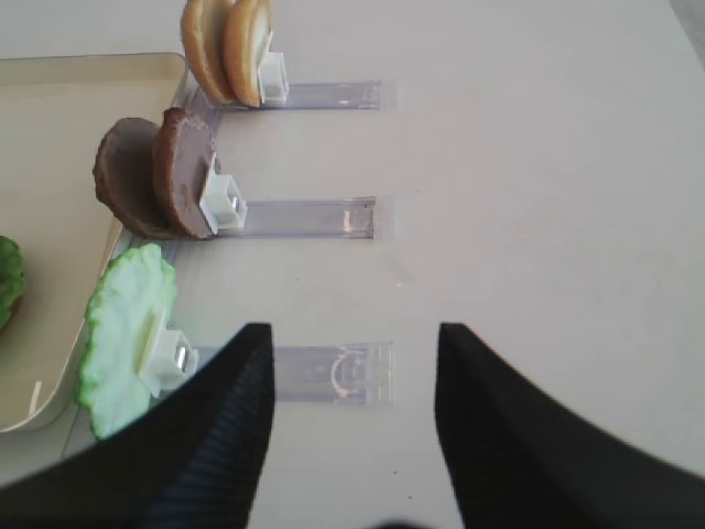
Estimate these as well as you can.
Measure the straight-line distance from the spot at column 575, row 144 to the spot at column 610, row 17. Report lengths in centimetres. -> About 20.2 centimetres.
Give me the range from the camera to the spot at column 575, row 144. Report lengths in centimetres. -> 44.5 centimetres from the camera.
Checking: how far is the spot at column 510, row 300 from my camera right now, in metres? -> Roughly 0.362 metres from the viewpoint.
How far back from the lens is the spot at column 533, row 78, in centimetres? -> I'd say 50.2 centimetres.
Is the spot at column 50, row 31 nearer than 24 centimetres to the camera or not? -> no
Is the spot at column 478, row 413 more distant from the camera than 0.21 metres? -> no
